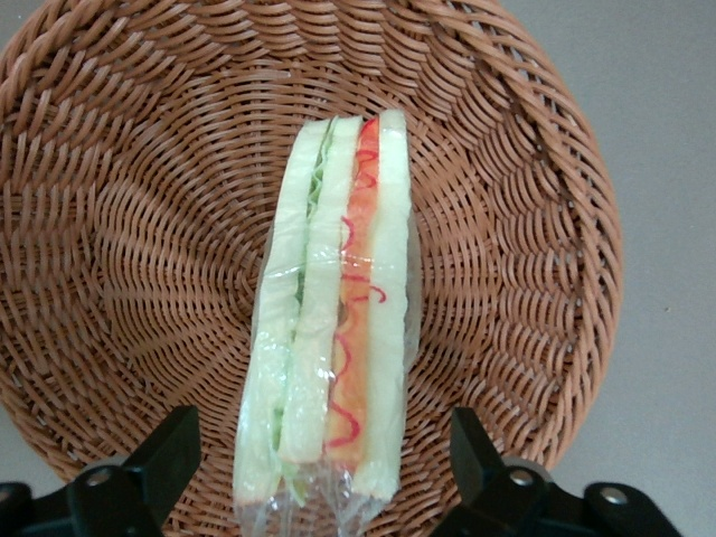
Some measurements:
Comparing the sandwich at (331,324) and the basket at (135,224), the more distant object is the basket.
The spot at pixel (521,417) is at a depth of 20 centimetres.
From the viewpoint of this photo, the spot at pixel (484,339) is 23 centimetres away.
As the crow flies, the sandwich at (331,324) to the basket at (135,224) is 15 centimetres.
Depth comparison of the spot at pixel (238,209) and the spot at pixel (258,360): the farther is the spot at pixel (238,209).
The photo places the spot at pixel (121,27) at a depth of 18 centimetres.
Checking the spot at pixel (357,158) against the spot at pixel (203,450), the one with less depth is the spot at pixel (357,158).
